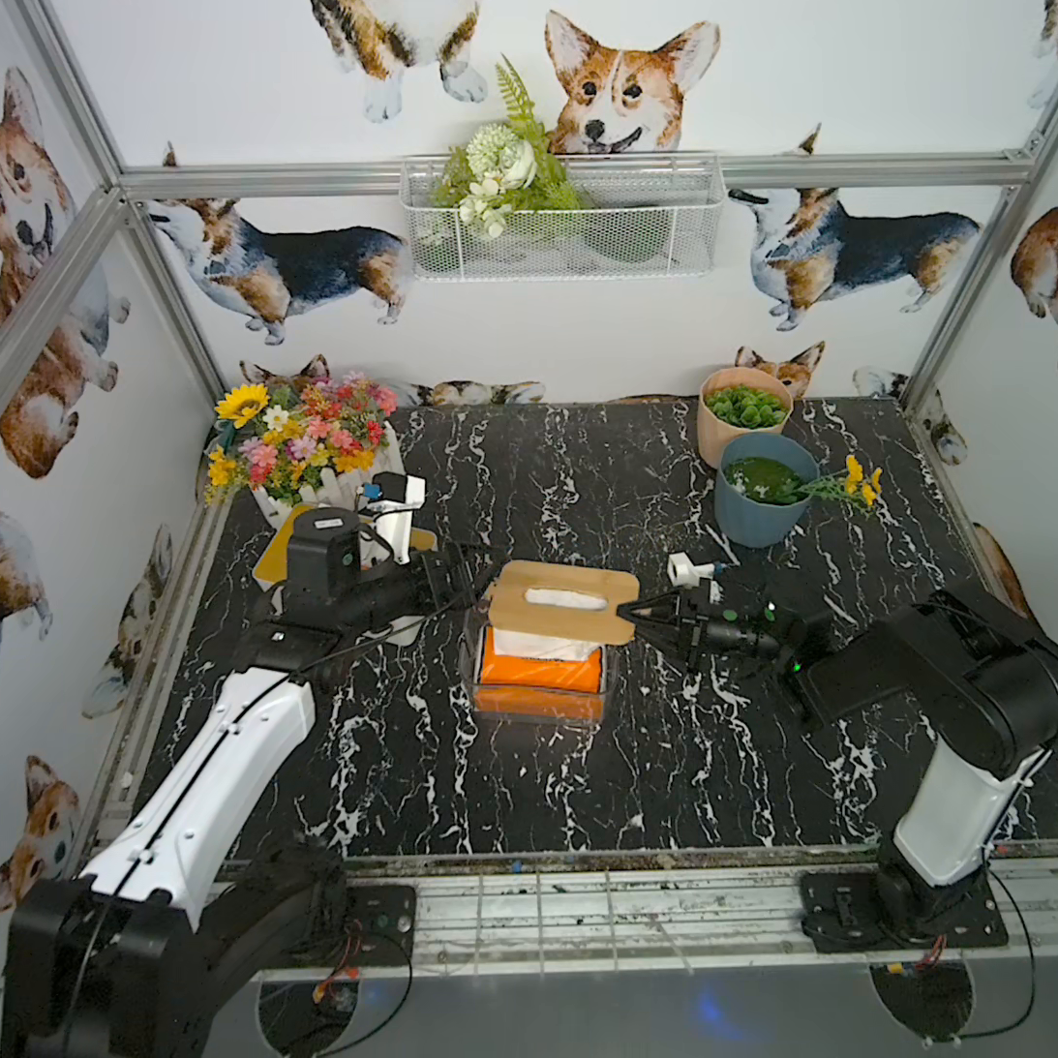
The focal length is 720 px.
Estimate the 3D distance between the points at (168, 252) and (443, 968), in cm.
97.1
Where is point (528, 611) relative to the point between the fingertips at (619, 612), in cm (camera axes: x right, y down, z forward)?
-10.6, 0.0, 0.5
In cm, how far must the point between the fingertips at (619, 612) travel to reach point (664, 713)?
16.1
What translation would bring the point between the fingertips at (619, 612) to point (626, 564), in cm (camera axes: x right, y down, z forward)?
3.1, -2.9, 19.4
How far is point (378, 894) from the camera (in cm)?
77.3
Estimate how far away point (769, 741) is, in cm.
87.5
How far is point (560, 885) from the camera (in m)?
0.79
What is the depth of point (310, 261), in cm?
105.6
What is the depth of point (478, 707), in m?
0.89
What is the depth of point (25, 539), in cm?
77.3
